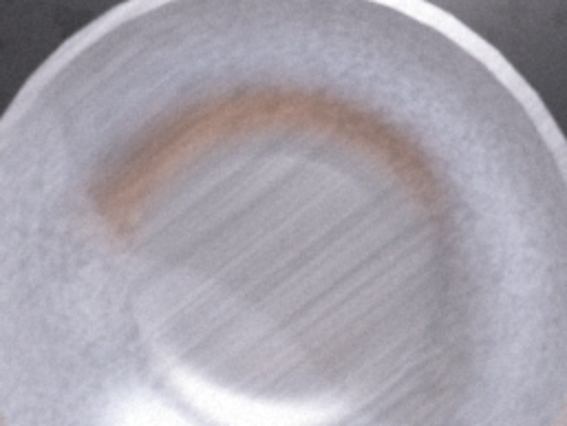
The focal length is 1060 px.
From where the picture was taken, the bowl seen at x=279, y=283 is about 23cm away.
From where the picture was taken, the point at x=12, y=140 is about 20cm away.
From where the picture was taken, the point at x=402, y=243 is about 22cm away.
